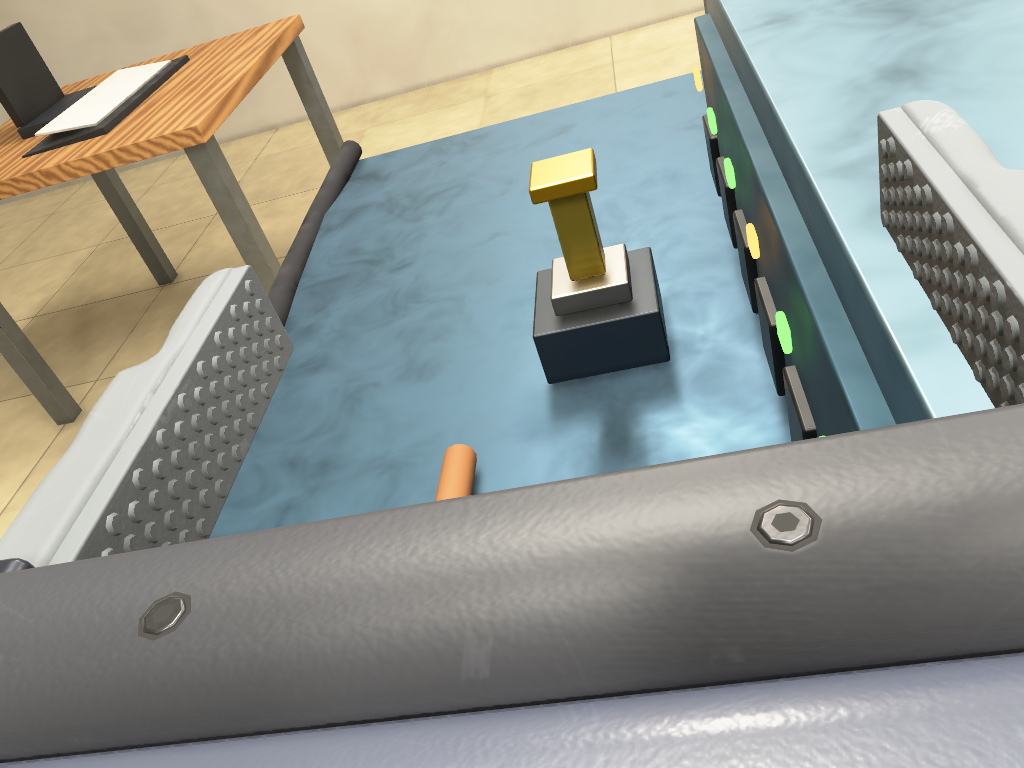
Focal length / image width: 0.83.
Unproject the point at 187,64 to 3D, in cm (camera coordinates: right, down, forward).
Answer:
(-99.1, -97.6, 261.4)

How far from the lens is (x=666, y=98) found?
0.991 m

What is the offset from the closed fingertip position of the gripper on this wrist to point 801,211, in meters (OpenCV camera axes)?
(0.121, -0.051, 0.226)

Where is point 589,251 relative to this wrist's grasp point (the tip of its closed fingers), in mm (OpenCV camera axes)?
(46, -66, 437)

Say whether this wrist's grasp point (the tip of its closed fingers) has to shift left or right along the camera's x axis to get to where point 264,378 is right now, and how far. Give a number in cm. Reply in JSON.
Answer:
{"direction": "left", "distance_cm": 5.3}

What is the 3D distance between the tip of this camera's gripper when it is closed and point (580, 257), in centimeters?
44.7

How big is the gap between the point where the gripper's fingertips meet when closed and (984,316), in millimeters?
73

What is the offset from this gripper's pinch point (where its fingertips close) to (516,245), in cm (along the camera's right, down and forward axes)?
(-0.3, -10.6, 65.7)

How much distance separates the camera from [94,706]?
66 millimetres

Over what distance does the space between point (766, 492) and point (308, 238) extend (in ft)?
3.066

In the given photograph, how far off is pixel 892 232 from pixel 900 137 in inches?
0.73

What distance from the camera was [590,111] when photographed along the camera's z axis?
1.027 meters

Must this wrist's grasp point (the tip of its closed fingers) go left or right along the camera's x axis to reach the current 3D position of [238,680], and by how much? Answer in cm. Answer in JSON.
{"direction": "left", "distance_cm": 2.8}

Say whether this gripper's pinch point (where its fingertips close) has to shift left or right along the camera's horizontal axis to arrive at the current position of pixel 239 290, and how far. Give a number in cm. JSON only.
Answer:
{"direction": "left", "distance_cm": 5.6}

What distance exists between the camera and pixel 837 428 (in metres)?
0.313

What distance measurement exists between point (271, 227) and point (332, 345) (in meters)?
2.888

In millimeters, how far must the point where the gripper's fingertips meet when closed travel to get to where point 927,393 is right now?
137

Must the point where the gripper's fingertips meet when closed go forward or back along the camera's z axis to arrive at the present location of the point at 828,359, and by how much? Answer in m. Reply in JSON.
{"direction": "forward", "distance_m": 0.151}

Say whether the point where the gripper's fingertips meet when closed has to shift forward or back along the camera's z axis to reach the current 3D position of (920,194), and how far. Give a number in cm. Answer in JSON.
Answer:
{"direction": "back", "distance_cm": 3.4}

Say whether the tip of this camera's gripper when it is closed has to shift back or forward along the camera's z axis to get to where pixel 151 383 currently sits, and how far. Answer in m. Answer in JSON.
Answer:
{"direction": "back", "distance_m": 0.022}
